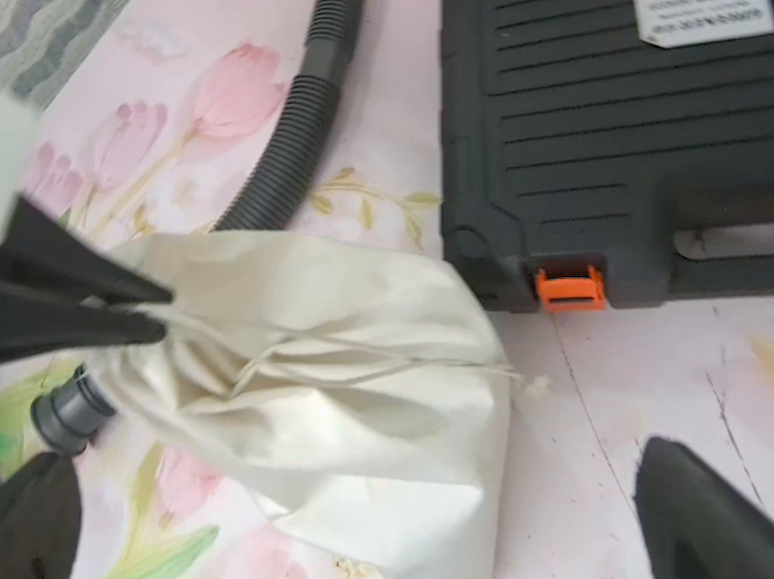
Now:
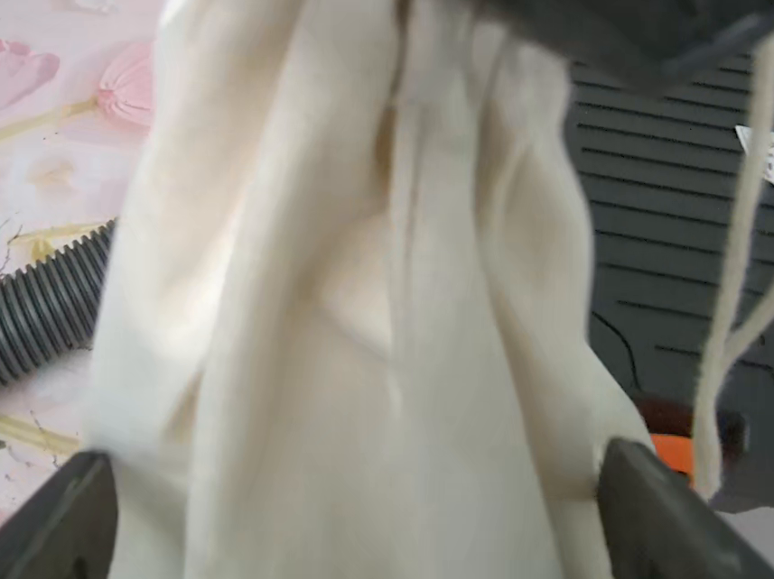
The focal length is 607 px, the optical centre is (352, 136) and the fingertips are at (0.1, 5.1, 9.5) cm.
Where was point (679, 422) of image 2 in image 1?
[574, 266]
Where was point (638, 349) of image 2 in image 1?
[528, 227]
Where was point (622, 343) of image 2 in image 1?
[517, 225]
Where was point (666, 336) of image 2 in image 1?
[552, 212]
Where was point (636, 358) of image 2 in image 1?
[526, 234]
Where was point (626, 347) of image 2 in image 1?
[519, 227]
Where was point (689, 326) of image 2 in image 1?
[571, 198]
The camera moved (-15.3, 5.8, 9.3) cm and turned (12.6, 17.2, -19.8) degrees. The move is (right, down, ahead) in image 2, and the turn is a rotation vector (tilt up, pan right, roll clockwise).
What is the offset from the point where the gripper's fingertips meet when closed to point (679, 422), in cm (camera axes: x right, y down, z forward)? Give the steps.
Match in image 1: (574, 266)
Lens distortion: small
Without the rotation = (574, 266) rotated by (-12.6, -17.2, 19.8) degrees = (314, 443)
Disparity in x = 314 − 679 = -365 px
Pixels from centre = 314 − 352 = -38 px
Depth = (focal length × move right − pixels from centre × move ahead) / disparity = (607 × (-15.3) − (-38) × 9.3) / (-365) = (-9287.1 − (-353.4)) / (-365) = -8933.7 / (-365) = 24.5 cm
Right of the camera ≈ 13.2 cm
Down from the camera ≈ 10.8 cm
From the fingertips = (right, down, depth) − fingertips = (13.2, 10.8, 24.5) − (0.1, 5.1, 9.5) = (13.1, 5.7, 15.0) cm
Between the fingers? no
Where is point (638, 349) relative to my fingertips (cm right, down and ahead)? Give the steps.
Match in image 1: (528, 227)
Lens distortion: small
Without the rotation = (528, 227) rotated by (-12.6, -17.2, 19.8) degrees = (283, 389)
Disparity in x = 283 − 638 = -355 px
Pixels from centre = 283 − 352 = -69 px
Depth = (focal length × move right − pixels from centre × move ahead) / disparity = (607 × (-15.3) − (-69) × 9.3) / (-355) = (-9287.1 − (-641.7)) / (-355) = -8645.4 / (-355) = 24.4 cm
Right of the camera ≈ 11.5 cm
Down from the camera ≈ 8.0 cm
From the fingertips = (right, down, depth) − fingertips = (11.5, 8.0, 24.4) − (0.1, 5.1, 9.5) = (11.4, 2.9, 14.9) cm
Between the fingers? no
